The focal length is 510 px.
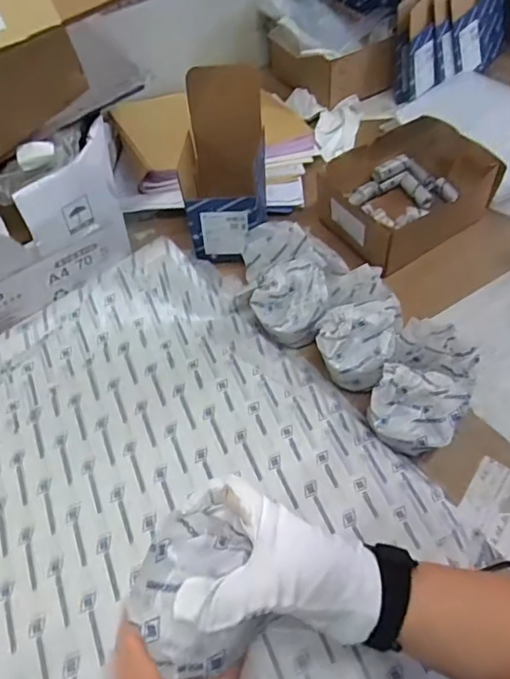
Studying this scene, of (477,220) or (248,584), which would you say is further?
(477,220)

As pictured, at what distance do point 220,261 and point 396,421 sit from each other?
33.7cm

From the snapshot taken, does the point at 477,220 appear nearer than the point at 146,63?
Yes

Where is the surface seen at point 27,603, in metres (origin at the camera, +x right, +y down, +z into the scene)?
(-0.206, 0.239, 0.467)

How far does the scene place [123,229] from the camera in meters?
0.659

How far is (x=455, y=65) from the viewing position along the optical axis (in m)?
0.932

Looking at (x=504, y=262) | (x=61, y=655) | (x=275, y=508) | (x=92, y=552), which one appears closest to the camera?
(x=275, y=508)

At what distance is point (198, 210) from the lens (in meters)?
0.656

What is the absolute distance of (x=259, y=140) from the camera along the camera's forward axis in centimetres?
65.5

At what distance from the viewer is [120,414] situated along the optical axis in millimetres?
578

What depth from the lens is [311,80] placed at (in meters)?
0.923

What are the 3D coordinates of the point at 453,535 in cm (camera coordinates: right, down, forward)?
(19.3, 19.0, 49.6)

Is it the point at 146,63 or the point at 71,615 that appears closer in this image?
the point at 71,615

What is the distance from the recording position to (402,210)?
756 millimetres

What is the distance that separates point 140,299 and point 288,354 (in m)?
0.198

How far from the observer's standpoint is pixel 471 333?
2.113ft

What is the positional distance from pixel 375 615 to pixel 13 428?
0.431 metres

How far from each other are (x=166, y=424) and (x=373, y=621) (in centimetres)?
31.3

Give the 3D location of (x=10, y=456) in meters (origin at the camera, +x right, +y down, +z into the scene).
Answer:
(-0.262, 0.125, 0.552)

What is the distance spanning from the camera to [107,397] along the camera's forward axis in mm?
591

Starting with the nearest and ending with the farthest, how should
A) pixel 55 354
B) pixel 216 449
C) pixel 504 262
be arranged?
1. pixel 216 449
2. pixel 55 354
3. pixel 504 262

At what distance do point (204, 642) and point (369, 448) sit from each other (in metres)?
0.288

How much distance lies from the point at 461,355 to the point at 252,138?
0.369m
